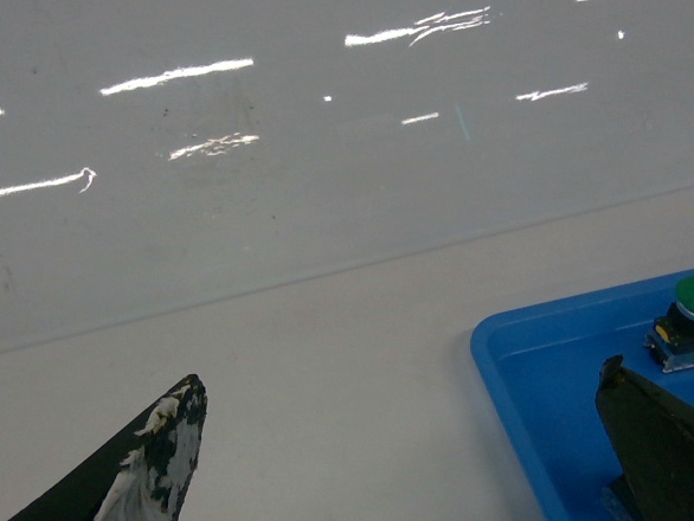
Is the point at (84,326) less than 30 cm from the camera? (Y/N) N.
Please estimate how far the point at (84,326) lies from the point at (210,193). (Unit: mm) Around 189 mm.
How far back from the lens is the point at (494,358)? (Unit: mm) Around 380 mm.
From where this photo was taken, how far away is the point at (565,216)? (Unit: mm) Around 526 mm.
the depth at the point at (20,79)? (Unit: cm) Around 42.4 cm.
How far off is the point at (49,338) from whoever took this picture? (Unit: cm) Around 49.3 cm.
